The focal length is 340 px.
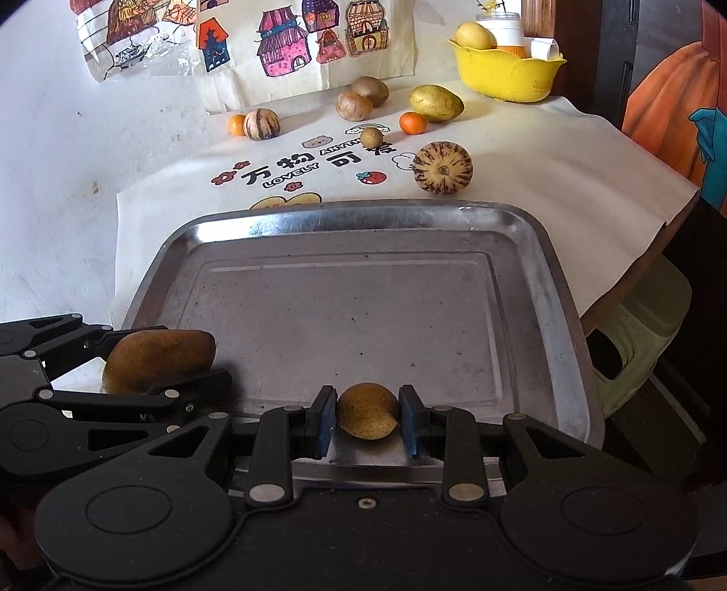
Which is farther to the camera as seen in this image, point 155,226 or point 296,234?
point 155,226

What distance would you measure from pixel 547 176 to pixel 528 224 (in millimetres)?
142

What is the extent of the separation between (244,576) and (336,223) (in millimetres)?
244

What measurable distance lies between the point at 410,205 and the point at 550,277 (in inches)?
4.48

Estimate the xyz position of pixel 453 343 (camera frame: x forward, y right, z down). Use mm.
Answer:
(192, 50, 17)

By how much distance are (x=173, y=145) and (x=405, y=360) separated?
1.529 ft

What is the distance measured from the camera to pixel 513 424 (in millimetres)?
83

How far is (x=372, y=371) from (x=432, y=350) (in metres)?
0.036

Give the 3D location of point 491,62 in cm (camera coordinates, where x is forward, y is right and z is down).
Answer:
(39.6, 19.4, -39.0)

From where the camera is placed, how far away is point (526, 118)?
0.416 metres

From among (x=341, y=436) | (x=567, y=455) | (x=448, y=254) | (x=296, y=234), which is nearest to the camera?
(x=567, y=455)

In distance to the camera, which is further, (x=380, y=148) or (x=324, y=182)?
(x=380, y=148)

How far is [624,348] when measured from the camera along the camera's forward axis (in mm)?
574

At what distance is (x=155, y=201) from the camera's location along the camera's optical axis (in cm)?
35.2

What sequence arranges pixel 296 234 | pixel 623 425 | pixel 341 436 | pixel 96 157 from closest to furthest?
pixel 341 436 → pixel 296 234 → pixel 96 157 → pixel 623 425

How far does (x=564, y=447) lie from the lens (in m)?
0.070

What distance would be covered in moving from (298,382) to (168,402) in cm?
7.7

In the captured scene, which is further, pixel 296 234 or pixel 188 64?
pixel 188 64

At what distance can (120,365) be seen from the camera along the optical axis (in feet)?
0.464

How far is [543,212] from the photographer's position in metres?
0.270

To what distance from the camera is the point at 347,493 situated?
57mm

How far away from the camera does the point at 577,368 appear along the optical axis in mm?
156

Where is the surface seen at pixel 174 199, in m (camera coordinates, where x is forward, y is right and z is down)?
(0.346, -0.231, -0.137)
